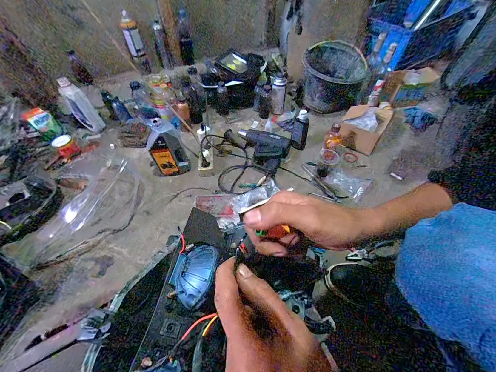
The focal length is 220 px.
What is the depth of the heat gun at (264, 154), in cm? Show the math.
Edges: (242, 138), (289, 138)
Physical size ≈ 18.6 cm
Apparent size = 289 - 242 = 47 px
Depth = focal length * physical size / apparent size = 220 * 18.6 / 47 = 87.1 cm
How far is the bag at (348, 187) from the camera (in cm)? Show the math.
Edges: (327, 175), (366, 191)
Physical size ≈ 15.2 cm
Apparent size = sqrt((366 - 327)^2 + (191 - 175)^2) = 42 px
Depth = focal length * physical size / apparent size = 220 * 15.2 / 42 = 79.6 cm
